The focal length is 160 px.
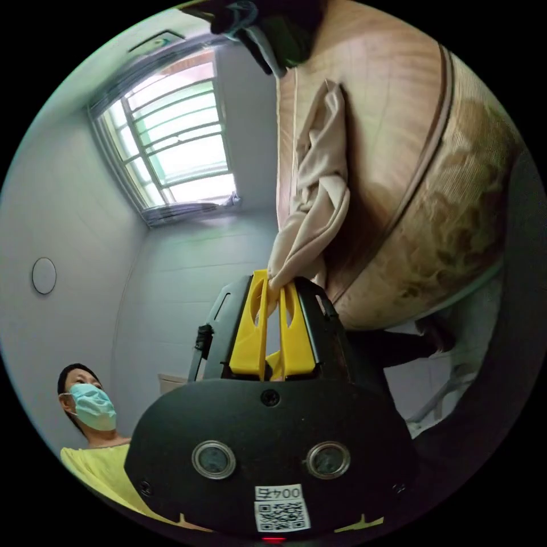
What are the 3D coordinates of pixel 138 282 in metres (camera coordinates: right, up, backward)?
(-2.092, -0.064, -1.924)

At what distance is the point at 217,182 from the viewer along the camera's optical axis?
6.651 ft

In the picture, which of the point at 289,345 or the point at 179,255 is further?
the point at 179,255

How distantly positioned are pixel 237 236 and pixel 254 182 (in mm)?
819

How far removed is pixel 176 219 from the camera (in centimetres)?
242.5

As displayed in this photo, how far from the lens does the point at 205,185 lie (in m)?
2.046

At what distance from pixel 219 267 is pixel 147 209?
6.183 ft

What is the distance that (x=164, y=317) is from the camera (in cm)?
168.2

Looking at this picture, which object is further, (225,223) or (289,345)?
(225,223)

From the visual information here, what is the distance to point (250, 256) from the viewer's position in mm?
2120

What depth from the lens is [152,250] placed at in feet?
7.270

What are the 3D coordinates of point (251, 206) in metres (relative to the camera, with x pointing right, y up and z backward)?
(-0.358, 1.129, -2.347)

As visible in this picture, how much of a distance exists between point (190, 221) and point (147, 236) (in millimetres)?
932

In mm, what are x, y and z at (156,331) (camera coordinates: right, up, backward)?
(-1461, -658, -1585)

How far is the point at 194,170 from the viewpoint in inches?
71.40

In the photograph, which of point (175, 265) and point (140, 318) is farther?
point (175, 265)

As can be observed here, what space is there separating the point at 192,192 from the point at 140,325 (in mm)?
2112

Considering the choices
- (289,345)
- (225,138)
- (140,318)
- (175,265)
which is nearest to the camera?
(289,345)

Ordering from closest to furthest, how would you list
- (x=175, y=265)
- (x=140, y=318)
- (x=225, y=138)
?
(x=225, y=138), (x=140, y=318), (x=175, y=265)

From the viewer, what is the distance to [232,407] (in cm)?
4.1

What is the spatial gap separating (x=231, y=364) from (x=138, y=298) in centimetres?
262.1

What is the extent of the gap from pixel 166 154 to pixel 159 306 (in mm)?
2108

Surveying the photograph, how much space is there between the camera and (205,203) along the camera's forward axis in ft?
7.209
